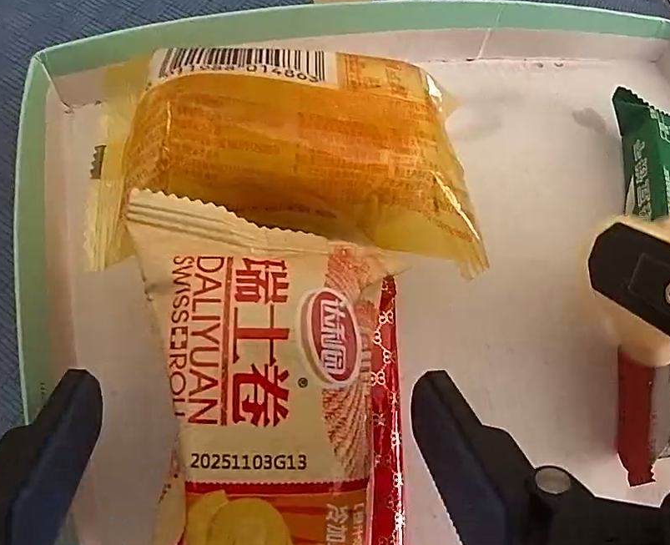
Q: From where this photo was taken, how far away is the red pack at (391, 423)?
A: 5.2 in
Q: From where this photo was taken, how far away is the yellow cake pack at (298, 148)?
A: 4.4 in
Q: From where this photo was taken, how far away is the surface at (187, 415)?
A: 3.5 in
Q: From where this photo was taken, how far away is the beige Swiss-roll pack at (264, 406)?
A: 3.6 in
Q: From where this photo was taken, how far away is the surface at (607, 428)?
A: 6.0 in
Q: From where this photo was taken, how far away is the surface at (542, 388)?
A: 6.0 in
